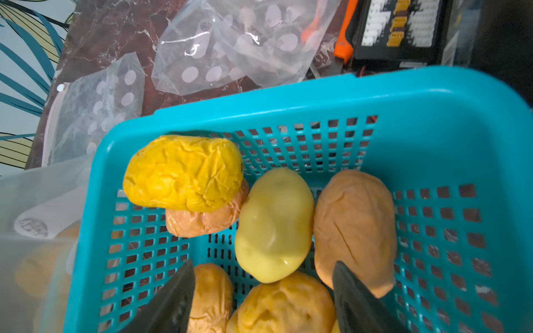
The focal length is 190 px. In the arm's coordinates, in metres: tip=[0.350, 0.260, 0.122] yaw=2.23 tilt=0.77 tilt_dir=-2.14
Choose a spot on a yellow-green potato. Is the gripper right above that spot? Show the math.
Yellow-green potato: pixel (274, 232)
Going straight down, the gripper lands at: (284, 252)
Gap right in the picture ≈ -0.006 m
Gap up in the picture ≈ 0.013 m
Picture right, in the arm's axes = (cos(yaw), sin(yaw)) = (cos(2.23), sin(2.23)) = (-0.612, 0.790)
Picture up, in the arm's axes = (-sin(yaw), cos(yaw)) = (-0.790, -0.612)
Move = gap right × picture right + gap up × picture up = -0.006 × (-0.612, 0.790) + 0.013 × (-0.790, -0.612) = (-0.007, -0.013) m
Target = tip + move = (0.350, 0.260) + (-0.007, -0.013) = (0.343, 0.247) m
Distance to move = √((-0.007)² + (-0.013)²) = 0.015 m
Lined up (within 0.02 m)? 0.015 < 0.02, so yes
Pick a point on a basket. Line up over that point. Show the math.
Basket: pixel (432, 128)
Going straight down, the gripper lands at: (284, 252)
Gap right in the picture ≈ 0.088 m
Gap up in the picture ≈ 0.066 m
Picture right, in the arm's axes = (cos(yaw), sin(yaw)) = (cos(2.23), sin(2.23)) = (-0.612, 0.790)
Picture up, in the arm's axes = (-sin(yaw), cos(yaw)) = (-0.790, -0.612)
Move = gap right × picture right + gap up × picture up = 0.088 × (-0.612, 0.790) + 0.066 × (-0.790, -0.612) = (-0.106, 0.029) m
Target = tip + move = (0.350, 0.260) + (-0.106, 0.029) = (0.244, 0.289) m
Distance to move = √((-0.106)² + 0.029²) = 0.110 m
Lined up already (within 0.02 m)? 0.110 ≥ 0.02, so no
